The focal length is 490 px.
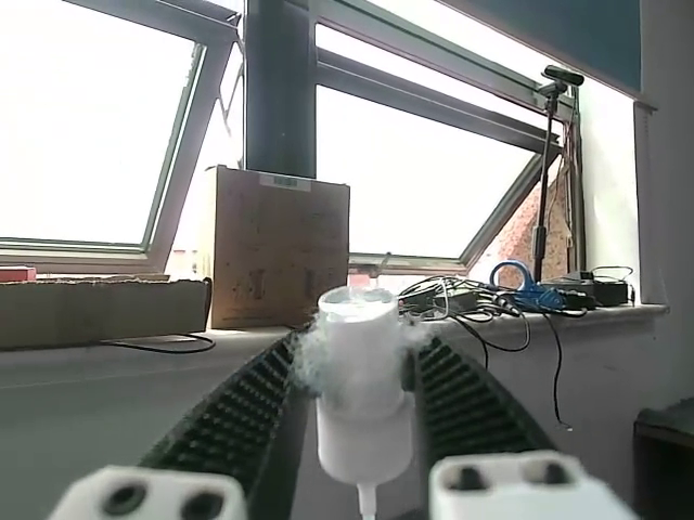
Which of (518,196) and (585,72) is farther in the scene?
(518,196)

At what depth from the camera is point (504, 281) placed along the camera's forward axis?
1140 millimetres

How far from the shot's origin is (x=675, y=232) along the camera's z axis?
150.0cm

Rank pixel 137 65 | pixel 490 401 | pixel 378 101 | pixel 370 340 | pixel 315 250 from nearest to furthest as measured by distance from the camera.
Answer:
pixel 490 401
pixel 370 340
pixel 315 250
pixel 137 65
pixel 378 101

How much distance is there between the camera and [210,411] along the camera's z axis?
0.329 feet

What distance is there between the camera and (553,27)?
110.1cm

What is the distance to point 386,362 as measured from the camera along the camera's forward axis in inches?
4.67

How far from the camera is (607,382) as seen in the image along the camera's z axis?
1.140m

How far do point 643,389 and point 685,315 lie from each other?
0.387 metres

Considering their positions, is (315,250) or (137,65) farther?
(137,65)

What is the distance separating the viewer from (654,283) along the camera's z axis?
4.524ft

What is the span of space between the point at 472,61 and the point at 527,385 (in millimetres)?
770

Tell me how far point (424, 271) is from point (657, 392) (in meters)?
0.708

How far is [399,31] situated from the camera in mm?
1045

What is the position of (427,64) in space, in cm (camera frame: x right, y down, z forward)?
(18.2, -44.3, 111.1)

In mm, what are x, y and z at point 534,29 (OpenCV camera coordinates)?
(400, -494, 1053)

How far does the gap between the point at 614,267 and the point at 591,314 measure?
0.426 m

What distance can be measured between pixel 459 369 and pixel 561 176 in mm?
1621

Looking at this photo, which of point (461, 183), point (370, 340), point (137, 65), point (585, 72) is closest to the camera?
point (370, 340)

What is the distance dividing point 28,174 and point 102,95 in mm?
182

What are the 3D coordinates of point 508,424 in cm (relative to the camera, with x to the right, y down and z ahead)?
(3.0, 3.0, 9.1)

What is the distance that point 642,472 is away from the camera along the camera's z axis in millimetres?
1267

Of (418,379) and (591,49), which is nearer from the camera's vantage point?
(418,379)
